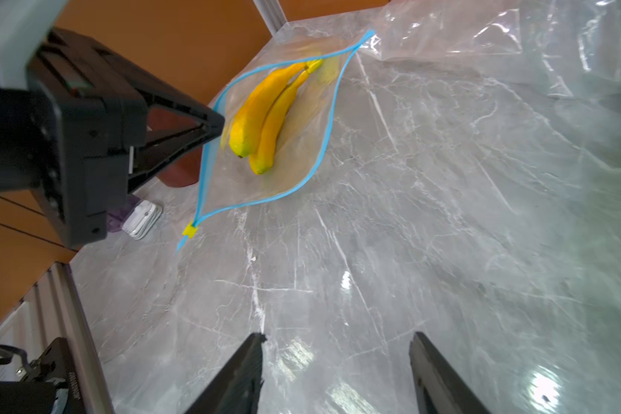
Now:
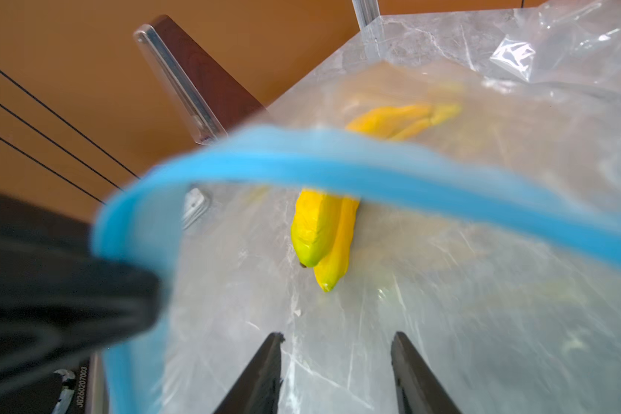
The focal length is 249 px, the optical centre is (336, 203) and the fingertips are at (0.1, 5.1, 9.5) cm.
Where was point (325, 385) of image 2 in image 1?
[279, 292]
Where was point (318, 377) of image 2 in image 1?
[274, 290]
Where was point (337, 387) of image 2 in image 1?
[287, 290]
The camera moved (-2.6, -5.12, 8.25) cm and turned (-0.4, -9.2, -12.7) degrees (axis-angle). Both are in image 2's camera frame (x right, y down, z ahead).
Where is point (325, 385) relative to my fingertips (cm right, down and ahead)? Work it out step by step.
Match in image 1: (279, 292)
Lens distortion: small
With the camera's turn undone = (279, 292) rotated by (0.4, 9.2, 12.7) degrees = (302, 278)
Parallax in y = 278 - 385 = -107 px
Pixels from centre = 278 - 203 = 75 px
Depth = (focal length · move down - pixels from centre · move ahead) / parallax = (249 · (-5.12) - 75 · 8.25) / (-107) = (-1274.88 - 618.75) / (-107) = -1893.63 / (-107) = 17.7 cm
Right of the camera ≈ -0.8 cm
Down from the camera ≈ 12.1 cm
From the fingertips = (right, down, depth) - fingertips = (-0.8, 12.1, 17.7) - (0.1, 5.1, 9.5) = (-0.9, 7.0, 8.2) cm
Between the fingers? no
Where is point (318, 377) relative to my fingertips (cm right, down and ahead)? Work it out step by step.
Match in image 1: (274, 290)
Lens distortion: small
With the camera's turn undone = (274, 290) rotated by (0.4, 9.2, 12.7) degrees = (298, 274)
Parallax in y = 274 - 377 = -103 px
Pixels from centre = 274 - 203 = 71 px
Depth = (focal length · move down - pixels from centre · move ahead) / parallax = (249 · (-5.12) - 71 · 8.25) / (-103) = (-1274.88 - 585.75) / (-103) = -1860.63 / (-103) = 18.1 cm
Right of the camera ≈ -1.3 cm
Down from the camera ≈ 11.8 cm
From the fingertips = (right, down, depth) - fingertips = (-1.3, 11.8, 18.1) - (0.1, 5.1, 9.5) = (-1.4, 6.7, 8.6) cm
Between the fingers? no
